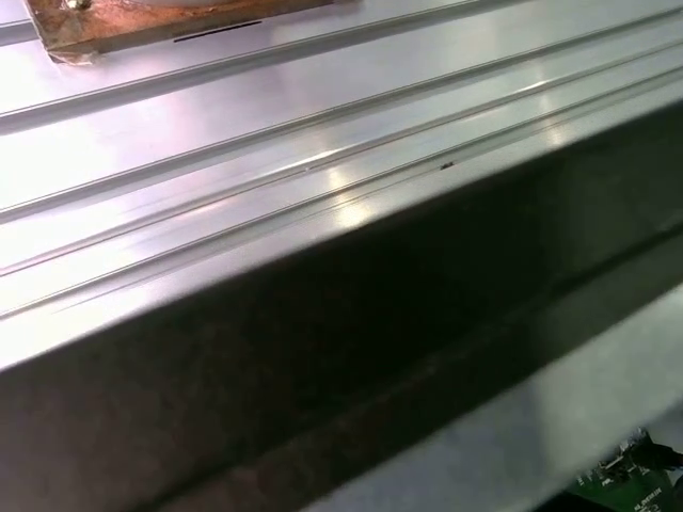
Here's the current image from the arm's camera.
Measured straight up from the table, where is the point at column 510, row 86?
0.0 centimetres.
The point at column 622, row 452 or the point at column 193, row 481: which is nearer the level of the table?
The point at column 622, row 452.
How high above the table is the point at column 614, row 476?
2.9 centimetres.
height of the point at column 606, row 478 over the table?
2.8 centimetres.
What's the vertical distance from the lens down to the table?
19.6 centimetres.
